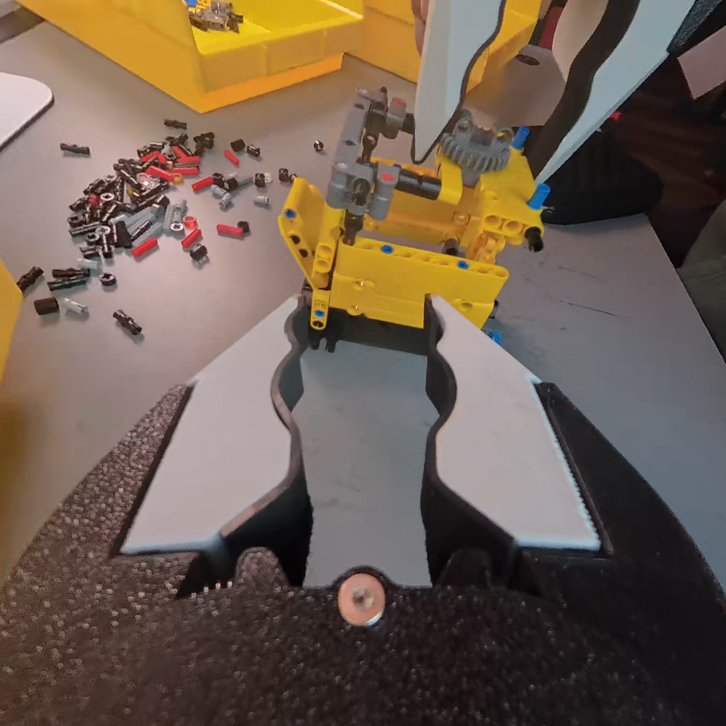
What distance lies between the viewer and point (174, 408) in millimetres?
89

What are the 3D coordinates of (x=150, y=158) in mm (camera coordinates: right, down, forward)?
(-147, -143, 279)

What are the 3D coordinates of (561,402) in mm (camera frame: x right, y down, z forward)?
(44, 8, 89)

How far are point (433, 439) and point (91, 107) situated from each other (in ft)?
1.25

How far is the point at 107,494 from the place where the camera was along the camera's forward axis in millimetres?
71

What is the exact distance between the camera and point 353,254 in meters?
0.16

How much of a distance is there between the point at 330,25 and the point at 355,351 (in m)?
0.33

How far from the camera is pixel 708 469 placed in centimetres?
21.6

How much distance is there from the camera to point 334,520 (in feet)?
0.57

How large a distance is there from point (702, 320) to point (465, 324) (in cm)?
28.6

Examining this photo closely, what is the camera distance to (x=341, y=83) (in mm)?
405

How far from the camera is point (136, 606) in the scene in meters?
0.06

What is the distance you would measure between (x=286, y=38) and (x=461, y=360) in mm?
360

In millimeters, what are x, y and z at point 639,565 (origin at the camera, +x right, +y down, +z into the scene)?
(41, 30, 61)

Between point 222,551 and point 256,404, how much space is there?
3.2cm

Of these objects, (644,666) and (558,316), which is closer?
(644,666)

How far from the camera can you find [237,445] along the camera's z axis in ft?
0.26

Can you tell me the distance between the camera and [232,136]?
31.9cm

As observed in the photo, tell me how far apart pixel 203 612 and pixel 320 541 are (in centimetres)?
12.1
